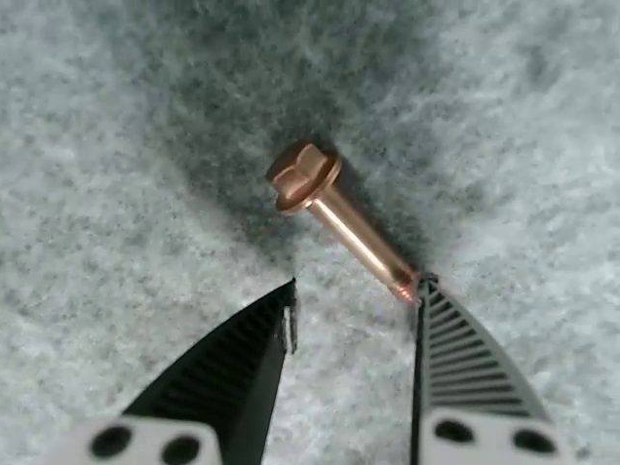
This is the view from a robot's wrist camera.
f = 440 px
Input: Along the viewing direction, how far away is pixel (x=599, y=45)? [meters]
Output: 0.115 meters
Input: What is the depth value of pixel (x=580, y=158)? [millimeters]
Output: 126 millimeters
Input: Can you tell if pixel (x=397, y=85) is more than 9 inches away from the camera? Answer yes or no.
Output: no
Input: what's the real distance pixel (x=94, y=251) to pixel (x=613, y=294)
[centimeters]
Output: 16.4 centimeters
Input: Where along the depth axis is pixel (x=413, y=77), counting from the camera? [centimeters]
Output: 11.7 centimeters
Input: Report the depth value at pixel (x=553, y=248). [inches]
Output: 5.3 inches
